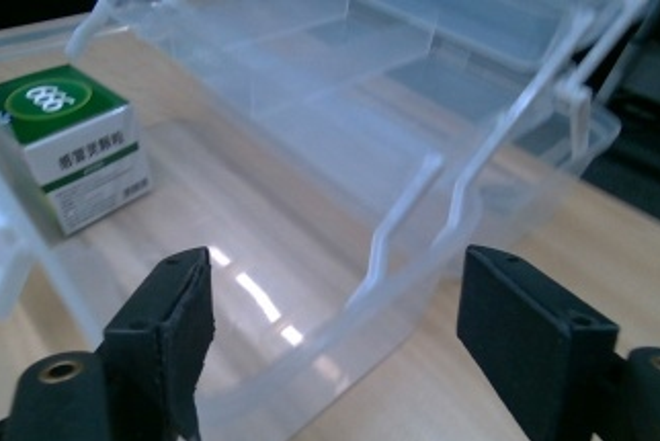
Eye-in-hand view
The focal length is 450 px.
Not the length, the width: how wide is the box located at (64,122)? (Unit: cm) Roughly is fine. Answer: 8 cm.
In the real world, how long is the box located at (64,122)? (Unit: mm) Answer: 110 mm.
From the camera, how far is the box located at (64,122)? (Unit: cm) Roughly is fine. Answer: 29 cm.
